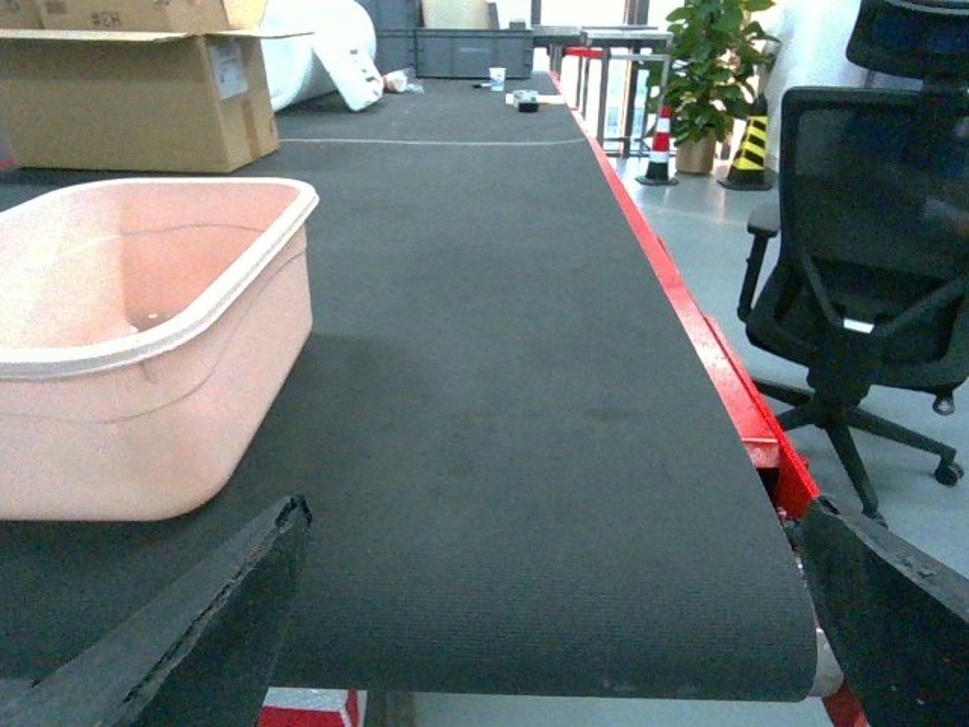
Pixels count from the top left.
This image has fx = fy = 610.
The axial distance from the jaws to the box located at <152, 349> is 182 mm.
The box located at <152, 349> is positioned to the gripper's left.
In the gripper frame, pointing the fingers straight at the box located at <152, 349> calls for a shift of 178 mm left and 66 mm down.
